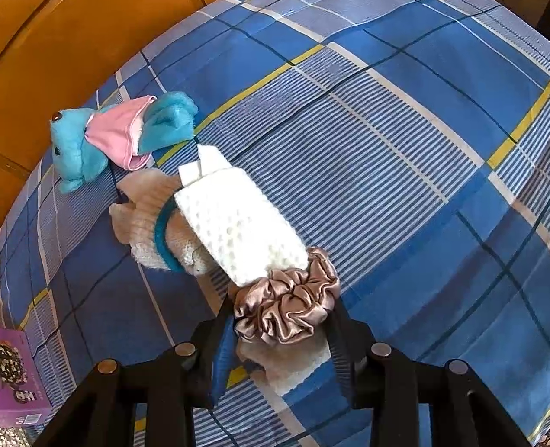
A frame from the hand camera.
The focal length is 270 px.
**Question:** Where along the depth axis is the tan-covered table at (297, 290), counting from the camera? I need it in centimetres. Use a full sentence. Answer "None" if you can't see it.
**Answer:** None

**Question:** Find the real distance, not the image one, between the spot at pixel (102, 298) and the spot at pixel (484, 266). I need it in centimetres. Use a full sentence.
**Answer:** Between the spot at pixel (102, 298) and the spot at pixel (484, 266), the distance is 25.0 cm.

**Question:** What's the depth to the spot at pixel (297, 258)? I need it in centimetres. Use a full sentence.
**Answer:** The estimated depth of the spot at pixel (297, 258) from the camera is 10.2 cm.

